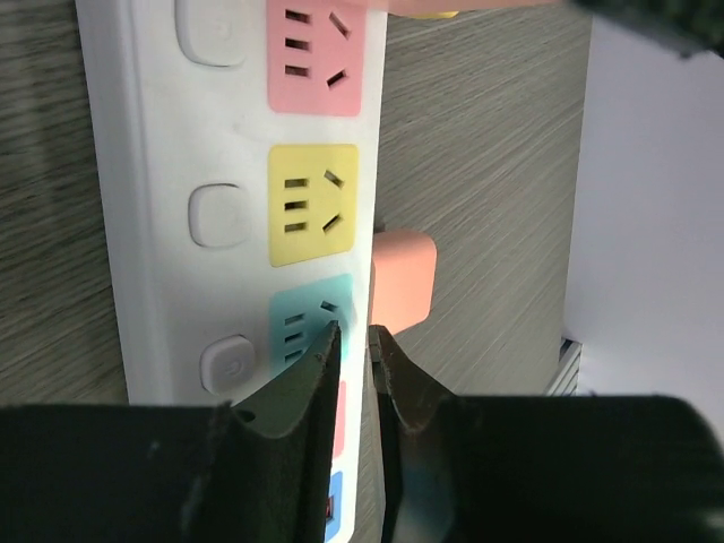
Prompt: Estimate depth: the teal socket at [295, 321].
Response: Approximately 5.3 in

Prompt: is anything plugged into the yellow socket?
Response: No, the yellow socket is empty.

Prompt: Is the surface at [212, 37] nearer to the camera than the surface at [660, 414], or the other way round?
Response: The surface at [660, 414]

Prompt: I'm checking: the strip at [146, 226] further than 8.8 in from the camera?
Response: No

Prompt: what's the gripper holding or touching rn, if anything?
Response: the edge of the white power strip, it seems

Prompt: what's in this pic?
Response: A dark gripper is over a white power strip with coloured sockets on a grey wood-grain surface, with a small orange-pink block beside it.

